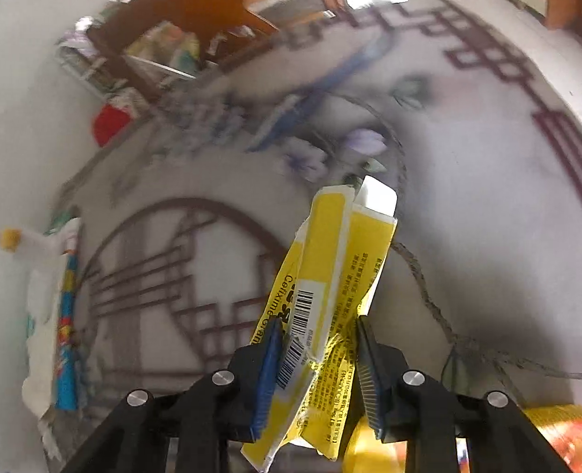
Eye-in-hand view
Nearer to camera: pixel (212, 198), or the flattened yellow medicine carton seen at (329, 286)?
the flattened yellow medicine carton seen at (329, 286)
Not the pixel distance, the real one: how far is the flattened yellow medicine carton seen at (329, 286) from pixel (212, 198)? Answer in m. Round it.
0.18 m
I'd like the distance from the camera to pixel (307, 39). Answer in m. Round it.
0.30 m
What's the camera depth reading for pixel (488, 323)? Answer in m. Round it.
0.12 m
Determine whether pixel (478, 241) is positioned at a distance of less than 0.3 m from the camera. Write 1 for yes and 0 for no.
1
Which is the more distant of pixel (477, 214) and pixel (122, 158)?
pixel (122, 158)
Where along the depth axis is pixel (309, 245), counting from the camera? Answer in m. Round it.
0.10 m
